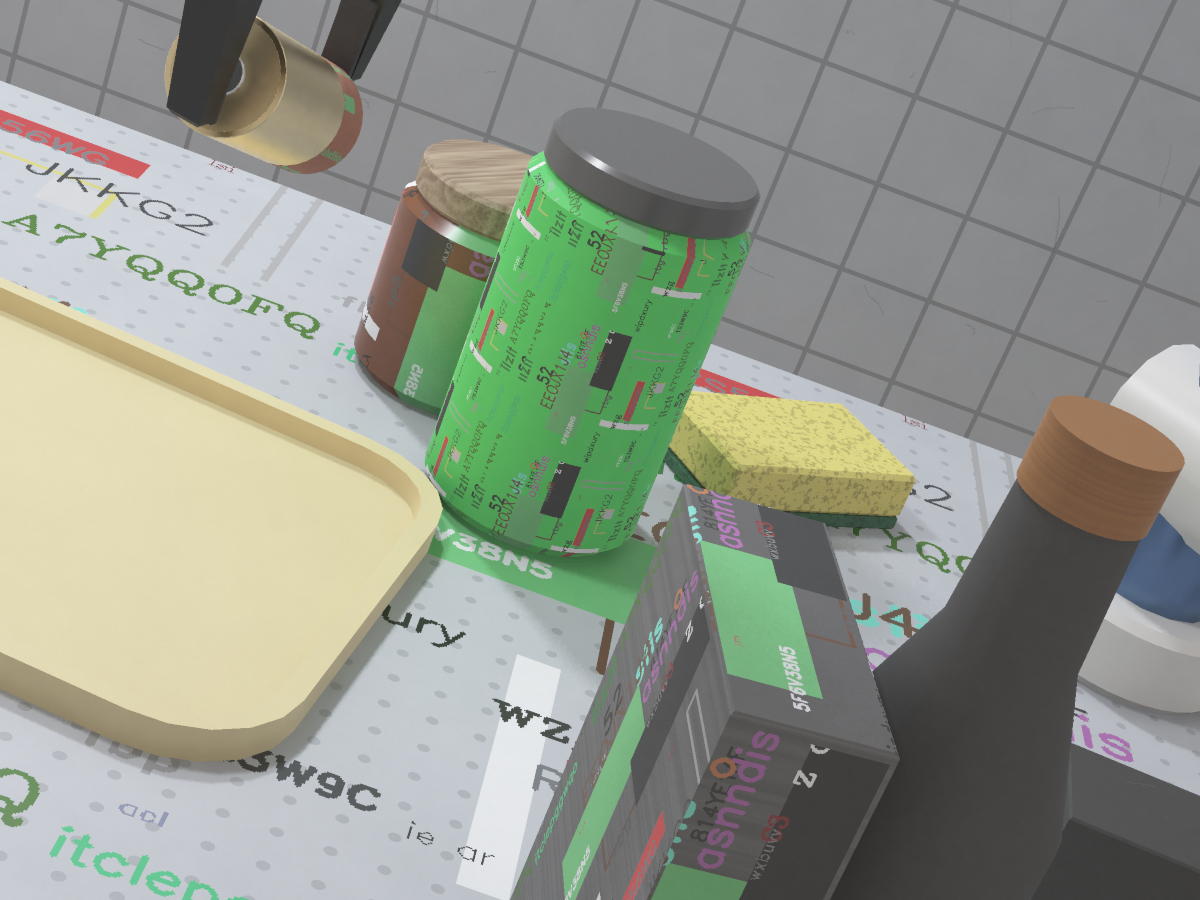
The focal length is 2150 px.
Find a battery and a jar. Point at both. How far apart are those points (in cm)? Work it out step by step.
Battery: pixel (285, 104), depth ≈ 43.1 cm
Jar: pixel (591, 332), depth ≈ 76.2 cm
Difference in the image plane ≈ 6.6 cm
Depth difference = 76.2 - 43.1 = 33.1 cm
Total distance = sqrt(difference in the image plane^2 + depth difference^2) = sqrt(6.6^2 + 33.1^2) = 33.8 cm
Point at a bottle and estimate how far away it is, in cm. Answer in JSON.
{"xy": [1009, 668], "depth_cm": 45.4}
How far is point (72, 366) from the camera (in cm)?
80.4
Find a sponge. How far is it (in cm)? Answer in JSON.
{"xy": [789, 458], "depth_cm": 89.6}
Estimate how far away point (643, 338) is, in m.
0.764
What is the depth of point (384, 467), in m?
0.808
